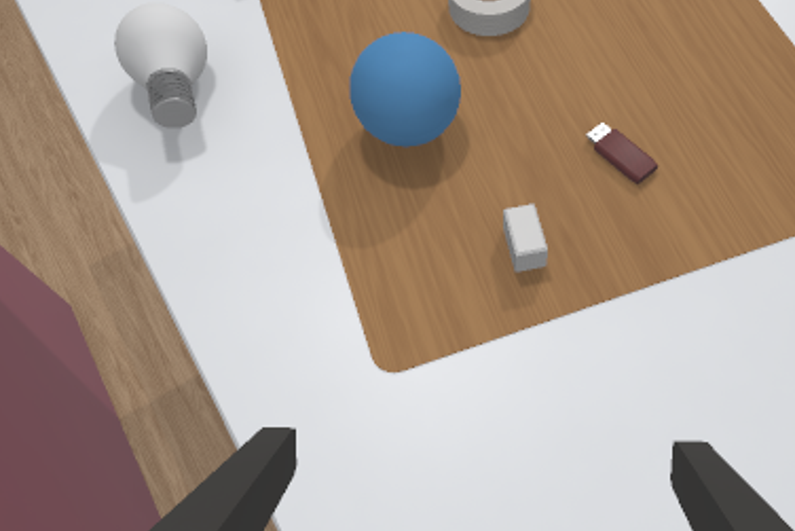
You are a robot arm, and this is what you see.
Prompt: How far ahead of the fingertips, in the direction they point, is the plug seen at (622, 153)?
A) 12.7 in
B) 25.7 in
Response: A) 12.7 in

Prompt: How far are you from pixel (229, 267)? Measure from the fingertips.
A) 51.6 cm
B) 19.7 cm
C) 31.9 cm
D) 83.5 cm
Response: C) 31.9 cm

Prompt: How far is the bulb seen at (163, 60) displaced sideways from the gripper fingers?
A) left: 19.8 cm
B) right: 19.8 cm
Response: A) left: 19.8 cm

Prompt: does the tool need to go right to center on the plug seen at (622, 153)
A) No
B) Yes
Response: B) Yes

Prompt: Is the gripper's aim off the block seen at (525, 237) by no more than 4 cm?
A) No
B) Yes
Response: B) Yes

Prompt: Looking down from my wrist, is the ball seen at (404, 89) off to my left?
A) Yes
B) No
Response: A) Yes

